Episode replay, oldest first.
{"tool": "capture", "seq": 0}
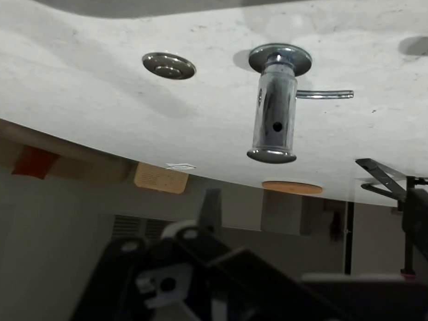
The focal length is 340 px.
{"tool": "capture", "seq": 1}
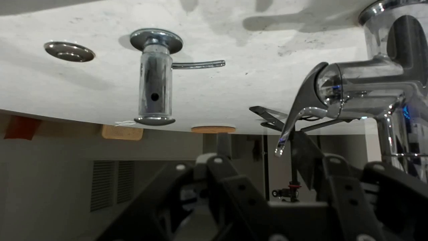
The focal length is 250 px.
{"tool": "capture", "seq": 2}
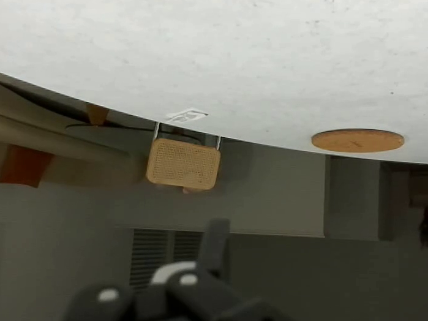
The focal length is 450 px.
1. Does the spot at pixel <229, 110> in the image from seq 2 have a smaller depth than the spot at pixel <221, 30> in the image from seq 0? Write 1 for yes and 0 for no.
0
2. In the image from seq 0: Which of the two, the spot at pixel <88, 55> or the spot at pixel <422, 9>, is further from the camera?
the spot at pixel <88, 55>
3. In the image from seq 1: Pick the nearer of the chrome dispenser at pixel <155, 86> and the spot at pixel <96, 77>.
the chrome dispenser at pixel <155, 86>
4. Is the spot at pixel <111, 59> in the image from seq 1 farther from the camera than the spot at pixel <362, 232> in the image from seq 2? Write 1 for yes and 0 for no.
0
